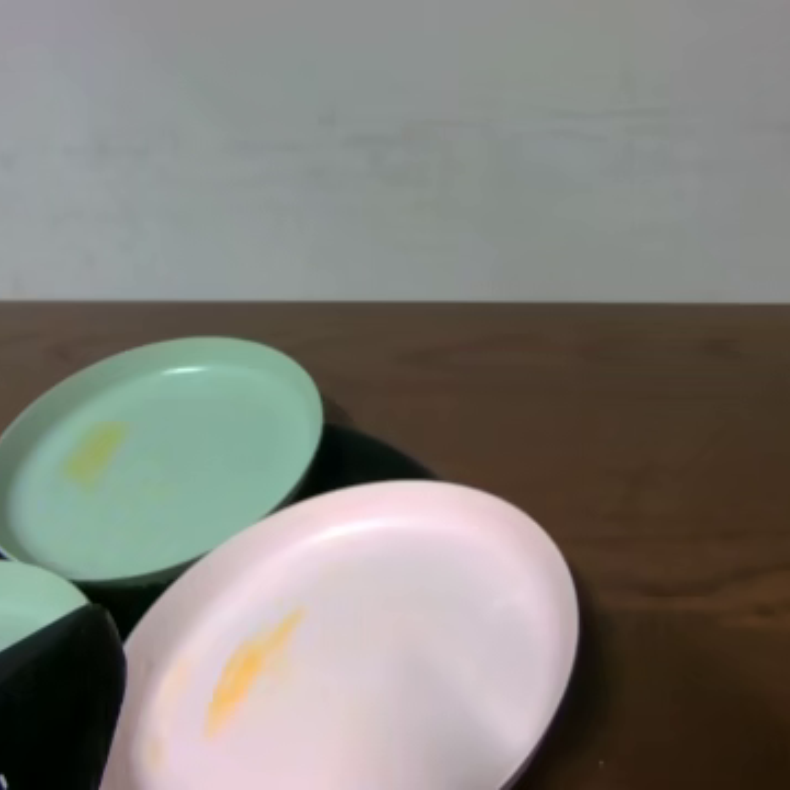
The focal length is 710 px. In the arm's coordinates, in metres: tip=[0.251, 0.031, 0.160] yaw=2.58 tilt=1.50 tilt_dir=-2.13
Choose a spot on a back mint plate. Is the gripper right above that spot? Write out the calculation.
Back mint plate: pixel (154, 459)
Where the gripper would land: below the picture
Error right in the picture ≈ -0.177 m
Error up in the picture ≈ 0.267 m
Picture right, in the arm's axes = (cos(yaw), sin(yaw)) = (cos(2.58), sin(2.58)) = (-0.846, 0.533)
Picture up, in the arm's axes = (-sin(yaw), cos(yaw)) = (-0.533, -0.846)
Move = error right · picture right + error up · picture up = -0.177 · (-0.846, 0.533) + 0.267 · (-0.533, -0.846) = (0.007, -0.320) m
New position = tip + move = (0.251, 0.031) + (0.007, -0.320) = (0.258, -0.289) m
Length of the move = √(0.007² + (-0.320)²) = 0.320 m
Lined up (within 0.02 m)? 0.320 ≥ 0.02, so no
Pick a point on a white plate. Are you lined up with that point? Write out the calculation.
White plate: pixel (352, 639)
Where the gripper would land: below the picture
Error right in the picture ≈ -0.050 m
Error up in the picture ≈ 0.140 m
Picture right, in the arm's axes = (cos(yaw), sin(yaw)) = (cos(2.58), sin(2.58)) = (-0.846, 0.533)
Picture up, in the arm's axes = (-sin(yaw), cos(yaw)) = (-0.533, -0.846)
Move = error right · picture right + error up · picture up = -0.050 · (-0.846, 0.533) + 0.140 · (-0.533, -0.846) = (-0.032, -0.145) m
New position = tip + move = (0.251, 0.031) + (-0.032, -0.145) = (0.219, -0.114) m
Length of the move = √((-0.032)² + (-0.145)²) = 0.148 m
Lined up (within 0.02 m)? 0.148 ≥ 0.02, so no
